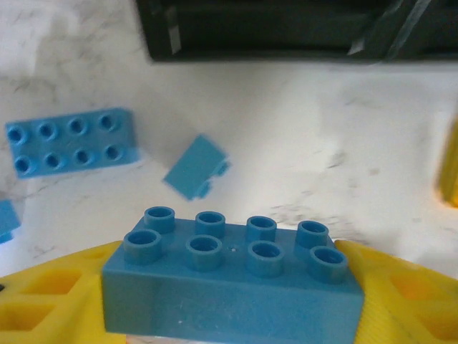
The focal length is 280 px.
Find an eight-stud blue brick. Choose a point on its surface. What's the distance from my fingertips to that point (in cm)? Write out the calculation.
Where the fingertips would meet: at (230, 258), depth ~ 9.5 cm
Eight-stud blue brick: at (71, 142), depth ~ 15.1 cm
Ahead = object depth - fingertip depth = 15.1 - 9.5 = 5.6 cm
Right of the fingertips ~ -8.6 cm
Down from the fingertips ~ -4.5 cm
Total distance = sqrt(ahead**2 + right**2 + down**2) = sqrt(5.6**2 + (-8.6)**2 + (-4.5)**2) = 11.2 cm
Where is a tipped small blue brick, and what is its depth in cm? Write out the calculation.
Pixel: (195, 167)
Opposite edges: (180, 192), (217, 146)
Size in pixels = sqrt((217 - 180)**2 + (192 - 146)**2) = 59 px
Real size ~ 3.1 cm
Depth = focal length * real size / size in pixels = 280 * 3.1 / 59 = 14.7 cm
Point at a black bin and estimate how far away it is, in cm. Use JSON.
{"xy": [286, 29], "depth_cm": 13.2}
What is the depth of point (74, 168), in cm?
15.3
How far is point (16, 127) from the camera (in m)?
0.146
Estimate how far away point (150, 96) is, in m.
0.170
